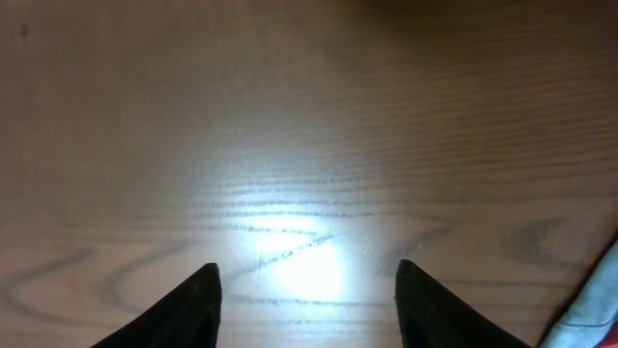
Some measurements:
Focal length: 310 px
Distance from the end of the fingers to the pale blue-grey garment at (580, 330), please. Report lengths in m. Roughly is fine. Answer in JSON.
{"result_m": 0.26}

